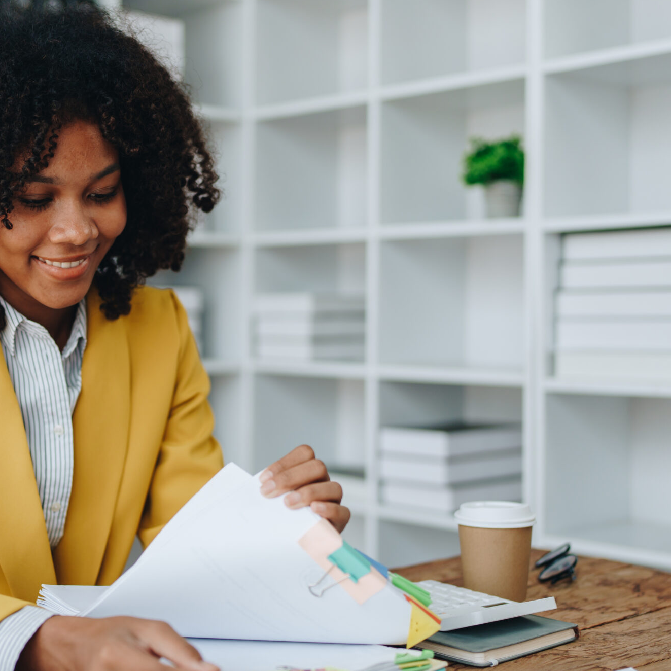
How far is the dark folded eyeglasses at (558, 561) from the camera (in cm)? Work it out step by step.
Opposite edges: (535, 563), (576, 563)
True span ≈ 5.3 cm
Span in pixels = 576 - 535 = 41 px
Focal length ≈ 1040 px
Distance = focal length * true span / span in pixels = 1040 * 5.3 / 41 = 134.4 cm
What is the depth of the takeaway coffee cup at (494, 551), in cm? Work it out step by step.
Opposite edges: (501, 501), (501, 597)
True span ≈ 10.9 cm
Span in pixels = 597 - 501 = 96 px
Distance = focal length * true span / span in pixels = 1040 * 10.9 / 96 = 118.1 cm
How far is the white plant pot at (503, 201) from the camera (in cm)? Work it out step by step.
Opposite edges: (503, 179), (503, 217)
True span ≈ 9.4 cm
Span in pixels = 217 - 179 = 38 px
Distance = focal length * true span / span in pixels = 1040 * 9.4 / 38 = 257.3 cm
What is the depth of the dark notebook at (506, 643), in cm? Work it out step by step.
Opposite edges: (434, 653), (576, 625)
True span ≈ 13.8 cm
Span in pixels = sqrt((576 - 434)^2 + (653 - 625)^2) = 145 px
Distance = focal length * true span / span in pixels = 1040 * 13.8 / 145 = 99.0 cm
